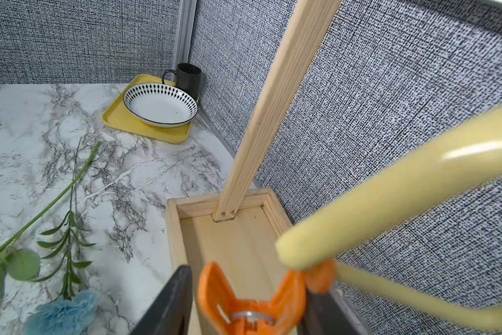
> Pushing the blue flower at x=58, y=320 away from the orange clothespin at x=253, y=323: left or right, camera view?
left
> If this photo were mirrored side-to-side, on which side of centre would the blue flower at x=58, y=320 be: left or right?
right
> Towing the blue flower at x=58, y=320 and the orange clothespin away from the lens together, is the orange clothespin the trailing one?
yes
